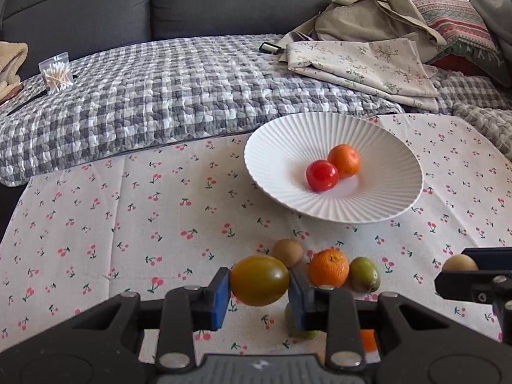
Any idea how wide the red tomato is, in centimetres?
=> 3.7cm
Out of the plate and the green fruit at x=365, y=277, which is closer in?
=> the green fruit
